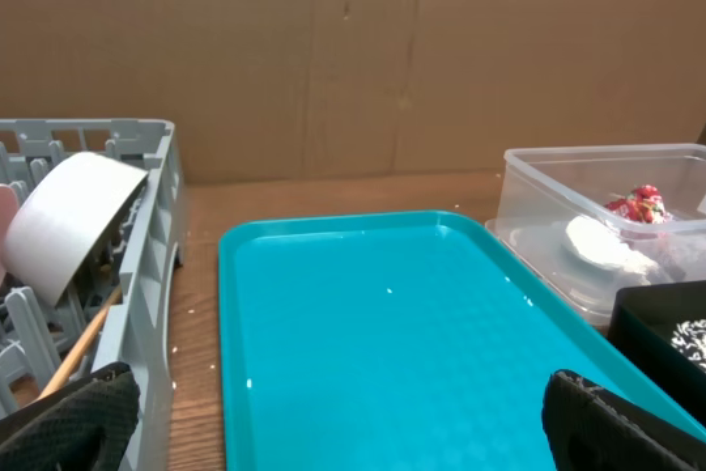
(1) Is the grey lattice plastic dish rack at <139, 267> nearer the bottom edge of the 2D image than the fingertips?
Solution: no
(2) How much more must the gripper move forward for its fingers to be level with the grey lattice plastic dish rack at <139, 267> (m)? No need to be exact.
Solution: approx. 0.15 m
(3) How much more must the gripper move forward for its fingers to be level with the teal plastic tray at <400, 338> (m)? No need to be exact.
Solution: approx. 0.21 m
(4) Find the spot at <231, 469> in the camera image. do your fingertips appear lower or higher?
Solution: higher
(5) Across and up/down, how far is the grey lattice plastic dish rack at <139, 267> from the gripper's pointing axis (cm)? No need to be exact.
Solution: left by 12 cm, down by 5 cm
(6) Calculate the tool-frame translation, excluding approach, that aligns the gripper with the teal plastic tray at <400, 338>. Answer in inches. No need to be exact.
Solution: right by 2 in, down by 6 in
